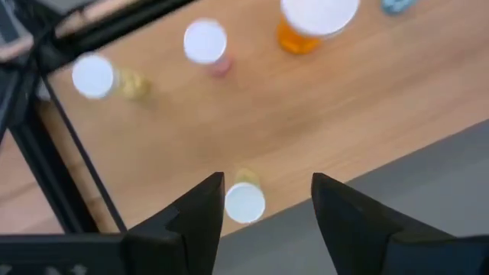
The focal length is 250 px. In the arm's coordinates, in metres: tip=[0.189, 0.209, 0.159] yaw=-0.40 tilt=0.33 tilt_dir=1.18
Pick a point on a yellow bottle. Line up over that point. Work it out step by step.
Yellow bottle: pixel (244, 200)
Where the gripper would land: (259, 159)
Error right in the image ≈ -0.012 m
Error up in the image ≈ -0.021 m
Image right, in the arm's axes = (cos(yaw), sin(yaw)) = (cos(-0.40), sin(-0.40)) = (0.921, -0.389)
Image up, in the arm's axes = (-sin(yaw), cos(yaw)) = (0.389, 0.921)
Move = error right × image right + error up × image up = -0.012 × (0.921, -0.389) + (-0.021) × (0.389, 0.921) = (-0.019, -0.015) m
Goal = tip + move = (0.189, 0.209) + (-0.019, -0.015) = (0.170, 0.194) m
Length of the move = √((-0.019)² + (-0.015)²) = 0.024 m
Lined up already (within 0.02 m)? 0.024 ≥ 0.02, so no
